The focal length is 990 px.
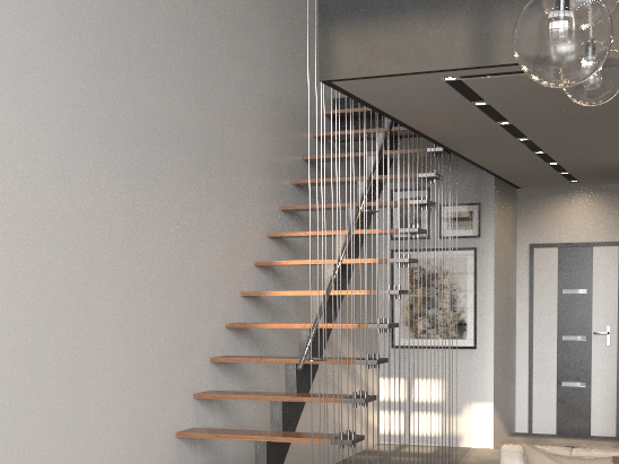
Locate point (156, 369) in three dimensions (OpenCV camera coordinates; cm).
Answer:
(-93, 84, 598)

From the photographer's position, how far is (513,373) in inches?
413

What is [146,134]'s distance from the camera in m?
6.01

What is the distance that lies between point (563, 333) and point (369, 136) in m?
3.48

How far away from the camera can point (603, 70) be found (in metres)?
2.89

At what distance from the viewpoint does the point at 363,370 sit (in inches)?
375

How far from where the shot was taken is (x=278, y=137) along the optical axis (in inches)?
308

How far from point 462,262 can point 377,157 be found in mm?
3396

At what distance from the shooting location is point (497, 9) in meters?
5.05

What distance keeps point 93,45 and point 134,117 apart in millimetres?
511

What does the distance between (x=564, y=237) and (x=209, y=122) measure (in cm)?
512

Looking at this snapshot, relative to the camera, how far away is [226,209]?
22.8ft

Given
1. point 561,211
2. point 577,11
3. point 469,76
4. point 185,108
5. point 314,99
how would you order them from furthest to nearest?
point 561,211 > point 314,99 > point 185,108 > point 469,76 > point 577,11

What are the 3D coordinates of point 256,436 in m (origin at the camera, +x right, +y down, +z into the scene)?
(-0.32, 1.24, 5.93)

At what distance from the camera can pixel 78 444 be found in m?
5.20

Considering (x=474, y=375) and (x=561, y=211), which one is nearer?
(x=474, y=375)

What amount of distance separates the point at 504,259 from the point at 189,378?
4.69m

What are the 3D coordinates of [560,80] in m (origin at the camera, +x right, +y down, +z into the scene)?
(0.60, -0.36, 2.43)

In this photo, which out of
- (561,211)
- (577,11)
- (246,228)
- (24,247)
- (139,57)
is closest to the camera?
(577,11)

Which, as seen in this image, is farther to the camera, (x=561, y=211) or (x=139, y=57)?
(x=561, y=211)

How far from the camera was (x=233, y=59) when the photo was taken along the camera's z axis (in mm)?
7146

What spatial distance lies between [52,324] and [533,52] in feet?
11.0

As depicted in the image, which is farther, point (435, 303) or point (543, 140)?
point (435, 303)
